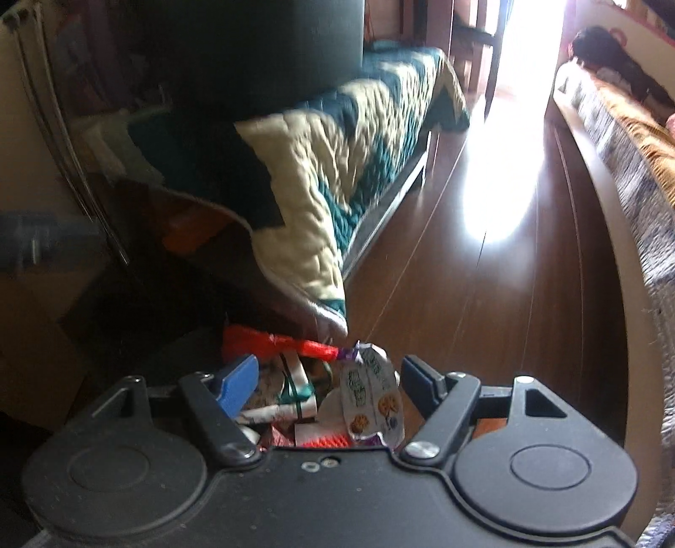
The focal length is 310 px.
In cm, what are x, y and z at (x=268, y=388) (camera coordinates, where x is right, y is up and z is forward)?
(-9.4, -15.7, 46.3)

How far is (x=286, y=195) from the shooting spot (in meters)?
0.230

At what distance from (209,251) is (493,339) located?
54.6 cm

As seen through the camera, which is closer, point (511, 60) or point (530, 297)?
point (530, 297)

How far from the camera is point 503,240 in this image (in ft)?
2.237

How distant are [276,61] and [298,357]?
40.8 cm

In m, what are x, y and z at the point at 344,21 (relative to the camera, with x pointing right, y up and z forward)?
(0.015, 0.271, 0.234)

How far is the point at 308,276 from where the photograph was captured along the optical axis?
239mm

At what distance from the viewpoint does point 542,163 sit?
942 millimetres

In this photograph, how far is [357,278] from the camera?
631 millimetres

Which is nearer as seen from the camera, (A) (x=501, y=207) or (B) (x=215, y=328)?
(B) (x=215, y=328)

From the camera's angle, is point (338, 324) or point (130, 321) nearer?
point (338, 324)

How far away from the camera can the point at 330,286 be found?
0.244 m

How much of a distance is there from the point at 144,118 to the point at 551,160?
52.87 inches

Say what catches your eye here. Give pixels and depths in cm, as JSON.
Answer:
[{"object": "quilt", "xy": [312, 177], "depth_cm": 23.4}, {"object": "cookie packet", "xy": [373, 401], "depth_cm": 42.4}, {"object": "red wrapper", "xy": [274, 344], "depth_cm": 46.5}, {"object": "wooden floor", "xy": [485, 316], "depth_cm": 55.9}]

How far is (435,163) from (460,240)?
349mm

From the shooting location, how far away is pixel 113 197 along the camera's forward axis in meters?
0.476

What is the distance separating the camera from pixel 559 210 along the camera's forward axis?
2.496ft
